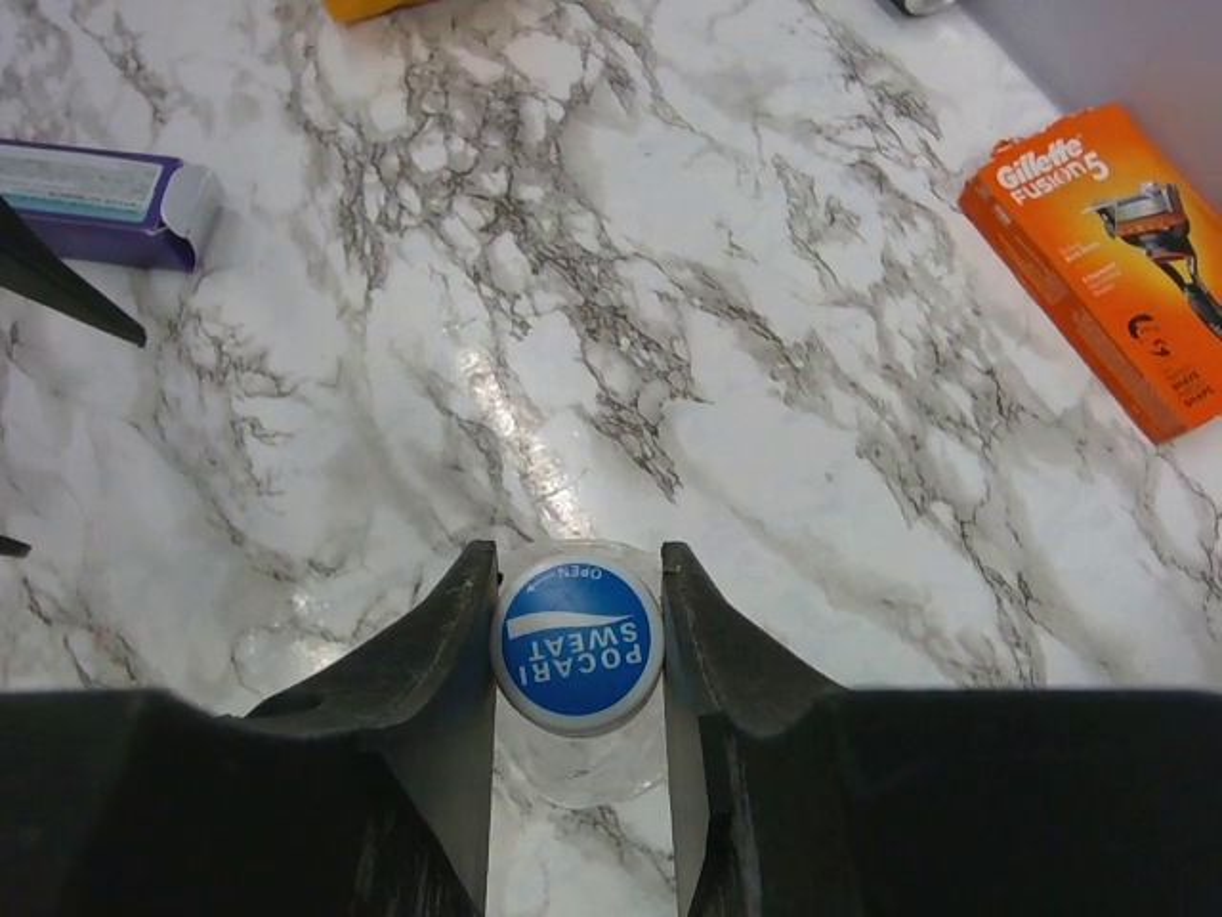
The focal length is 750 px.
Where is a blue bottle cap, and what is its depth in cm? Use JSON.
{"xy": [579, 640], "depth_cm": 12.2}
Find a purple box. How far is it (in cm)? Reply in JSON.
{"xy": [100, 205], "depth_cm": 39.8}
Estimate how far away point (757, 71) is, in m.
0.464
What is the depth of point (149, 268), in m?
0.429
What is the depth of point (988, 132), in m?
0.448
